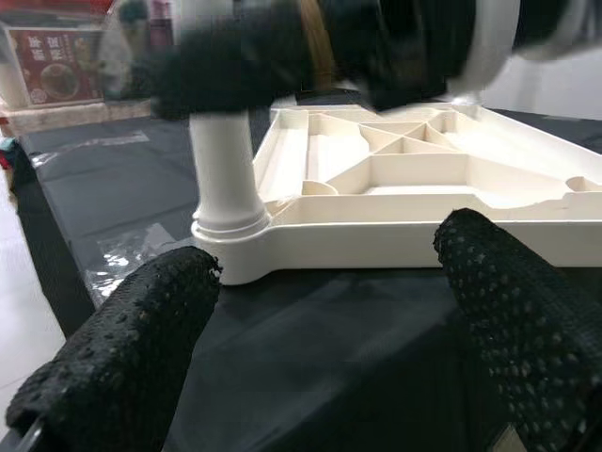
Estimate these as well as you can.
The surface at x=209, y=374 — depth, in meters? roughly 0.180 meters
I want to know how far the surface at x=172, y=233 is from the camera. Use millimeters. roughly 321 millimeters
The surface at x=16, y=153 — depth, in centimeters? roughly 68.9 centimeters
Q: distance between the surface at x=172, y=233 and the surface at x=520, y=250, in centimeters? roughly 29.1 centimeters
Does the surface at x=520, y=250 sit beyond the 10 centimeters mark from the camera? no
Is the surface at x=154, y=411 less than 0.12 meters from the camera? yes
